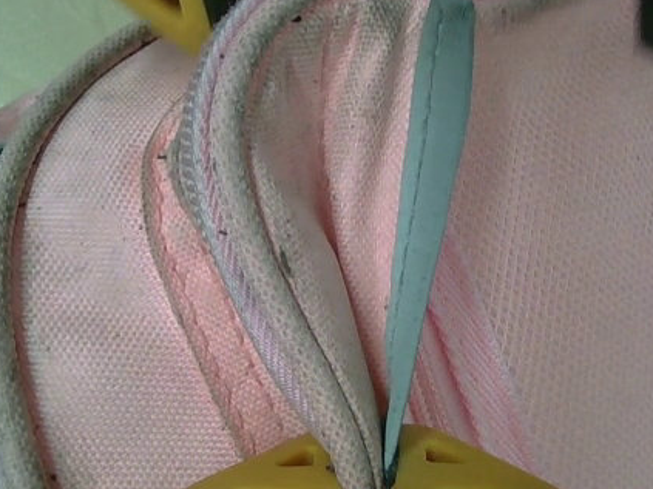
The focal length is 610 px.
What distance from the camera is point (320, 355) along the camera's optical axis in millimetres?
79

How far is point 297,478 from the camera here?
0.07 metres

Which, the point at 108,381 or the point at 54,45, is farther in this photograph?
the point at 54,45

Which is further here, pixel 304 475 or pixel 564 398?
pixel 564 398

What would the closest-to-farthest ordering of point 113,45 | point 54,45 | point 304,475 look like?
point 304,475 < point 113,45 < point 54,45

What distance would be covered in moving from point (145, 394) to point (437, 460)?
4.3 cm

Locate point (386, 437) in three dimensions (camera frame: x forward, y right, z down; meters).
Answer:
(0.084, 0.009, 0.027)

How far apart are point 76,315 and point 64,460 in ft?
0.07

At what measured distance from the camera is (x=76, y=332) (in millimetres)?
92

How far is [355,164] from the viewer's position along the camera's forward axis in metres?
0.09

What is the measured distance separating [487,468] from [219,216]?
47mm

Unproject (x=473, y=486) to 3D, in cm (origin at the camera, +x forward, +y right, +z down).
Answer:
(7.1, 1.8, 2.9)

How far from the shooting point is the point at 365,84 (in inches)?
3.74

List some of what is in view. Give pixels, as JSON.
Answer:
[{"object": "grey trim strip", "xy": [420, 227]}]

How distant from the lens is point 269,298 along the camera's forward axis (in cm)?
7.9

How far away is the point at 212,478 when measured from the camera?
0.249 feet

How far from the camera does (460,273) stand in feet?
0.38
